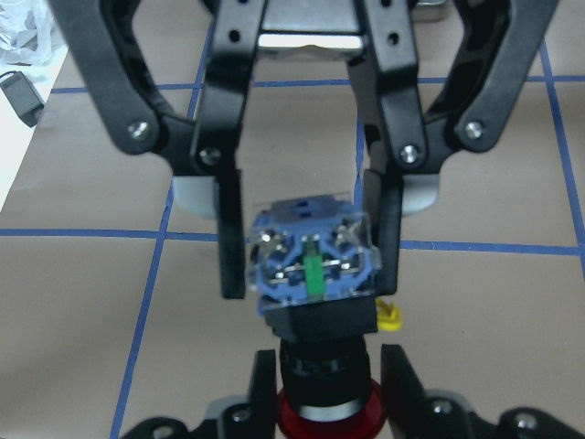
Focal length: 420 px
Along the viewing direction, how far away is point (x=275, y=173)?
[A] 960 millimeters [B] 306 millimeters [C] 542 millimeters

C

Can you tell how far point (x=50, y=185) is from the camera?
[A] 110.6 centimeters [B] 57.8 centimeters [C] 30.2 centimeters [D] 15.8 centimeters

B

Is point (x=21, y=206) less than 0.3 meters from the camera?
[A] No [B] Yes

A

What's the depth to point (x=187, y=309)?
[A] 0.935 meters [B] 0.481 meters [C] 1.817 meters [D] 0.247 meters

B

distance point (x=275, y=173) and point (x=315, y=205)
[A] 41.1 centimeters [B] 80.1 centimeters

A

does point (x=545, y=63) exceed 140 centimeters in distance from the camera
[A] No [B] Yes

A

